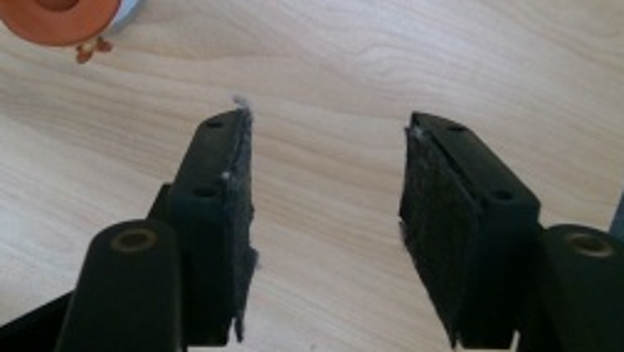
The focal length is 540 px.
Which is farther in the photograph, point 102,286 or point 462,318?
point 462,318

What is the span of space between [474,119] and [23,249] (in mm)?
247

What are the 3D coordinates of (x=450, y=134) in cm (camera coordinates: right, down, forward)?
(2.4, -0.8, 9.6)

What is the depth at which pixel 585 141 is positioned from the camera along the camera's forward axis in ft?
1.057

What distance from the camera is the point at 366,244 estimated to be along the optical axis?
297mm

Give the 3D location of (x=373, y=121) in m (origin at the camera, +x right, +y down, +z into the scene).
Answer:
(0.033, -0.030, 0.292)

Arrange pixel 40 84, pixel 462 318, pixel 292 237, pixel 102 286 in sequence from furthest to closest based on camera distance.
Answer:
1. pixel 292 237
2. pixel 40 84
3. pixel 462 318
4. pixel 102 286

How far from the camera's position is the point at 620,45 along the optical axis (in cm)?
32.2

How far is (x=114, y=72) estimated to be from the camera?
260 mm

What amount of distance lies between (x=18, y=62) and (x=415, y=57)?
204mm

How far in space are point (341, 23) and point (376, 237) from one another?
11.8 centimetres

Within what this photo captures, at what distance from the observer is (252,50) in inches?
10.79

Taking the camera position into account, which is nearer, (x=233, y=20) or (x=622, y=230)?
(x=233, y=20)

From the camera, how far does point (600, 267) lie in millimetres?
68

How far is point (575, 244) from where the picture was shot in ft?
0.240

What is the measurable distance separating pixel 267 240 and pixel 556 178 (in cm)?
17.2

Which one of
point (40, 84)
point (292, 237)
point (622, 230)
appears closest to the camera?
point (40, 84)

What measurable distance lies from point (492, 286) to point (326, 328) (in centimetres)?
22.6

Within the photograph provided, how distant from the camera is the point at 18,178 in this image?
25.4 cm

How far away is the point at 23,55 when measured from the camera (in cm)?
25.0

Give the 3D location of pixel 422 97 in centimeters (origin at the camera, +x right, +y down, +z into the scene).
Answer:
(6.1, -4.4, 29.7)

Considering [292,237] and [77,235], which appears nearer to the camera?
[77,235]

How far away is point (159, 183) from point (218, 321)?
0.655ft
